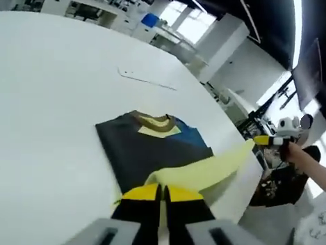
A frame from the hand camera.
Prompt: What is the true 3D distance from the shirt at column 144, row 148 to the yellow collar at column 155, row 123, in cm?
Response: 9.9

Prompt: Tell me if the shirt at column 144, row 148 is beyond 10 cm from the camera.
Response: Yes

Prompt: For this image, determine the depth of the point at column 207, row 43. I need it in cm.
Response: 406.5

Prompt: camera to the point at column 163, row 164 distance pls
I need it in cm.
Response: 31.0

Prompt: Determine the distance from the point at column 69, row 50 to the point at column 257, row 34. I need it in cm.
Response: 529.5

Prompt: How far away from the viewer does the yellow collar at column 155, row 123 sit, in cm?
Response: 39.3

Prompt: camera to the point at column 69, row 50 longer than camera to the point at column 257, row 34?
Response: No

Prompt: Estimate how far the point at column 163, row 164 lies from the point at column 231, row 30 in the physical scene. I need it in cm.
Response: 478.3

